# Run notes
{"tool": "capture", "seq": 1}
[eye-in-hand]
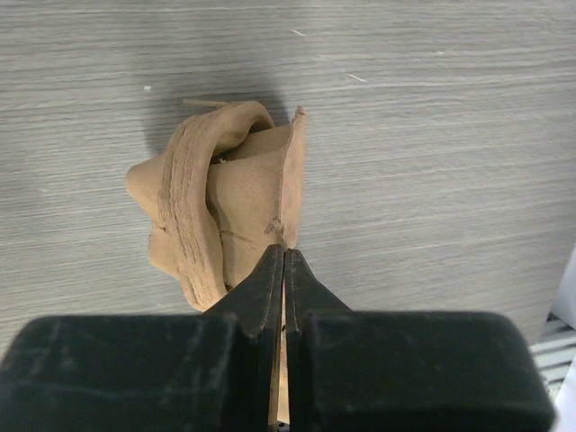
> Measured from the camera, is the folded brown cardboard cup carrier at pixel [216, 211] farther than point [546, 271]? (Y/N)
N
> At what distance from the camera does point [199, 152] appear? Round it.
16 cm
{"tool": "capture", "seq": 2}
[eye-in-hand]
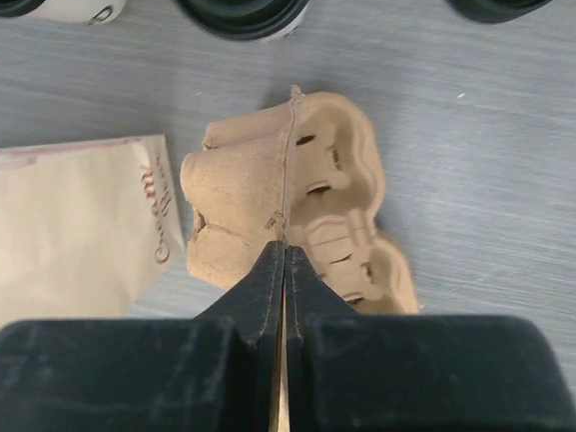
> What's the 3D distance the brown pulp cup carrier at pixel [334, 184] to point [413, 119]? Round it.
9 cm
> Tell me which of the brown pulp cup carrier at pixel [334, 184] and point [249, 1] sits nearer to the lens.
point [249, 1]
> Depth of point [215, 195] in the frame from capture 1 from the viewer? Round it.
16 cm
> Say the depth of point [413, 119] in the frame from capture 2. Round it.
32 cm
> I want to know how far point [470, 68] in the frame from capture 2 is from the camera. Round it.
31 cm
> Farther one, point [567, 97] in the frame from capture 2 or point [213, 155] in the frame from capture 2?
point [567, 97] in the frame from capture 2
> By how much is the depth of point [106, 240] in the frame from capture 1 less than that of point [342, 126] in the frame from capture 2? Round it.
7 cm
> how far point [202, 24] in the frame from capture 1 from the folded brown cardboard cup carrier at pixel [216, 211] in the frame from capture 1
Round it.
11 cm
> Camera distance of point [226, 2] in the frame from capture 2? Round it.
21 cm
